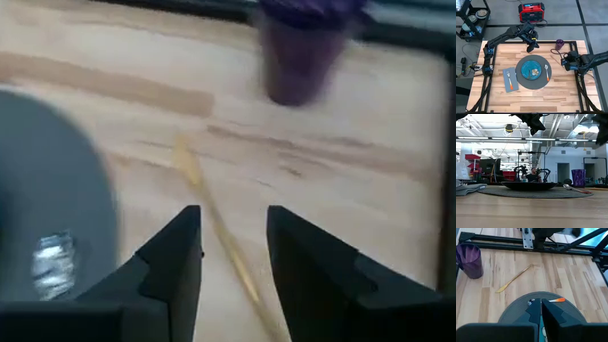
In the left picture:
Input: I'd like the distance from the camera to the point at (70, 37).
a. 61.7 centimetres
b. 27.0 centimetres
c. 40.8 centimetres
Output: c
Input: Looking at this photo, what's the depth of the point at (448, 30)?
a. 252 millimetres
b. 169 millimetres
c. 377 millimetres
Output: c
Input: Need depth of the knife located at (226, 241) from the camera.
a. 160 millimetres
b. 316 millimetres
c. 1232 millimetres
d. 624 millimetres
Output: b
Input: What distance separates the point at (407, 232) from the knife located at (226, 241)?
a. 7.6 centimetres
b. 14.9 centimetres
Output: b
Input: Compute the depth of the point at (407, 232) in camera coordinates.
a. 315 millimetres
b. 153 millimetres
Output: a
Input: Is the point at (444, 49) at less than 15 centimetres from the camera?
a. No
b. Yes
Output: a
